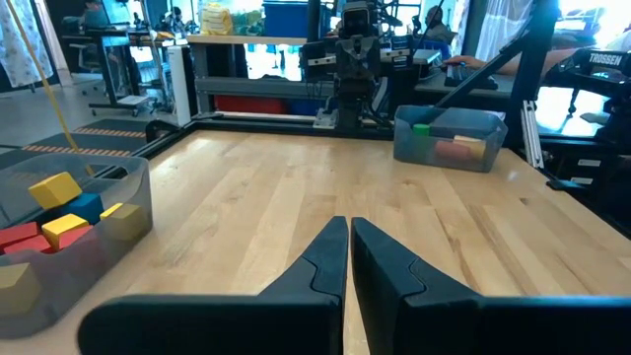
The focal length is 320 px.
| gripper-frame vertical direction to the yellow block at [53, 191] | down |
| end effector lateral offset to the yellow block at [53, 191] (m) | left: 0.318 |
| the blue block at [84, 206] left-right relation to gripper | left |
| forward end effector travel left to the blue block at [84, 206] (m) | 0.249 |
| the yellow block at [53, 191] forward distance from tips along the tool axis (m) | 0.243 |
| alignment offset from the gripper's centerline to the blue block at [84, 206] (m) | left: 0.292 / down: 0.103 |
